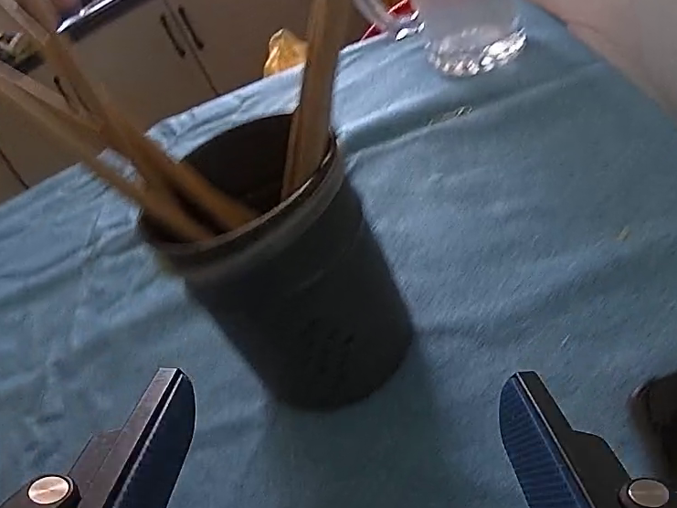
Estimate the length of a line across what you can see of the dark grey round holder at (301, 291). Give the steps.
Actual size ≈ 12.4 cm
Edge pixels: (202, 144), (391, 374)
Size in pixels = sqrt((391 - 202)^2 + (374 - 144)^2) = 298 px
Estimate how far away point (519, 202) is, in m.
0.281
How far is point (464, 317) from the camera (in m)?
0.239
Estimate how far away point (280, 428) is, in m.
0.229
